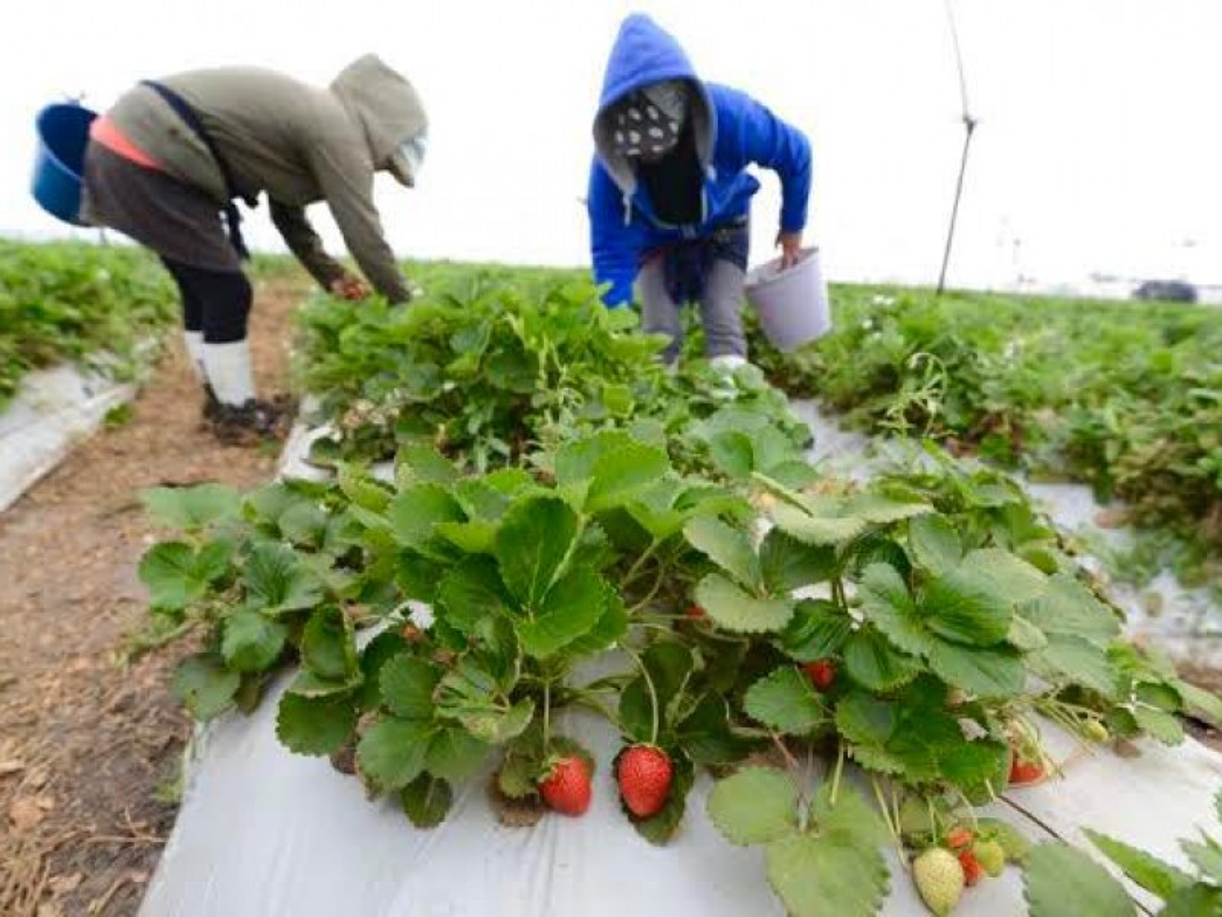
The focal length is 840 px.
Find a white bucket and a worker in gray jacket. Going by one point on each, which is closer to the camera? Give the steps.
White bucket: pixel (790, 301), depth ≈ 225.9 cm
Worker in gray jacket: pixel (248, 159), depth ≈ 194.1 cm
Comparison: 194.1 < 225.9
Answer: worker in gray jacket
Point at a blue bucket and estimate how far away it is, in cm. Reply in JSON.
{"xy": [61, 159], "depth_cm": 207.3}
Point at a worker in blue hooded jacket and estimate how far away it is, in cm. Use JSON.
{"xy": [685, 188], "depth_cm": 194.9}
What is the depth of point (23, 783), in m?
1.093
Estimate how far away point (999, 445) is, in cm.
186.5
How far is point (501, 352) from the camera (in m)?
1.335
